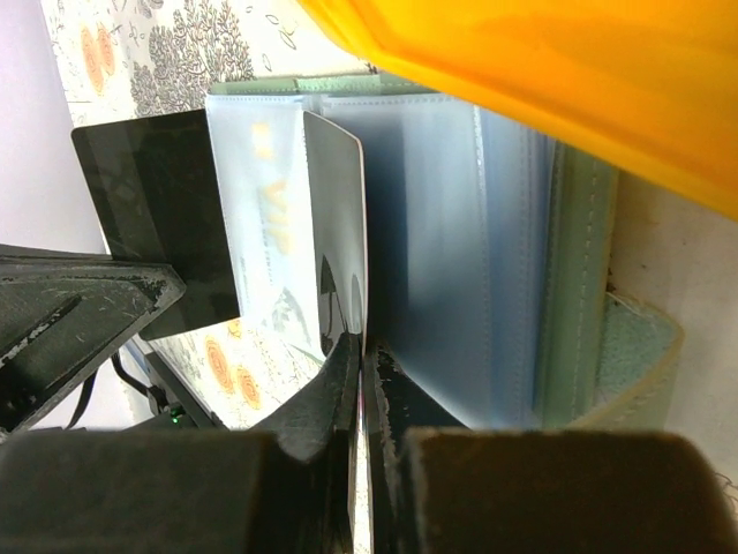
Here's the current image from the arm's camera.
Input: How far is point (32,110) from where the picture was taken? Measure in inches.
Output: 19.6 in.
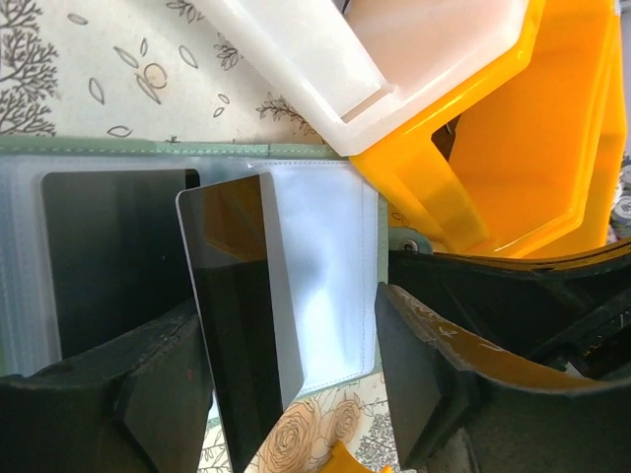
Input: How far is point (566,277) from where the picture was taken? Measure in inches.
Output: 6.4 in.
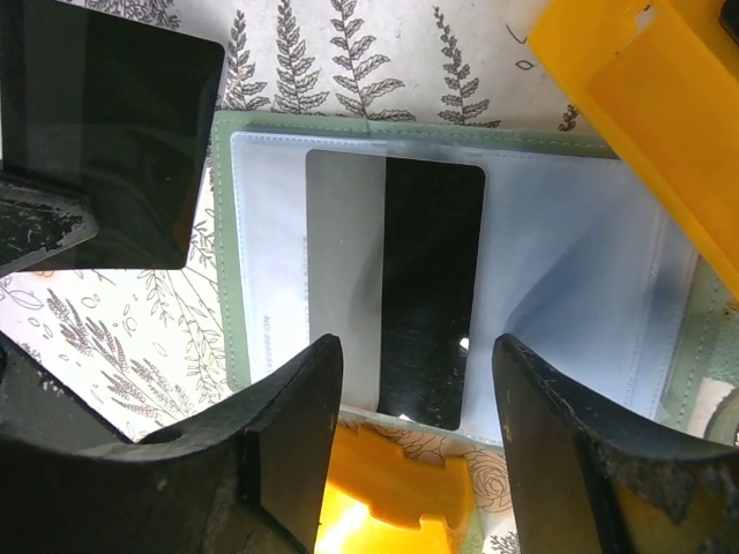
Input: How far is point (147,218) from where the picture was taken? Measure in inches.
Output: 7.1 in.
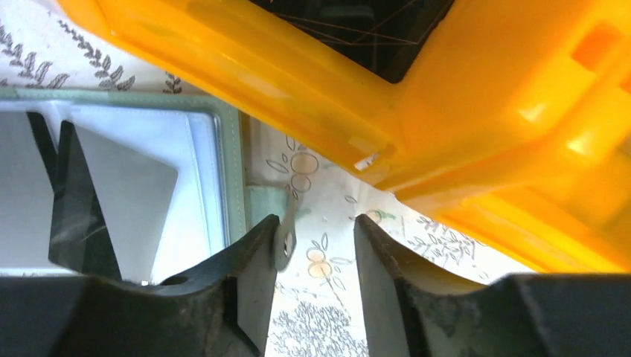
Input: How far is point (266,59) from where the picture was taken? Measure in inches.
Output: 3.5 in.
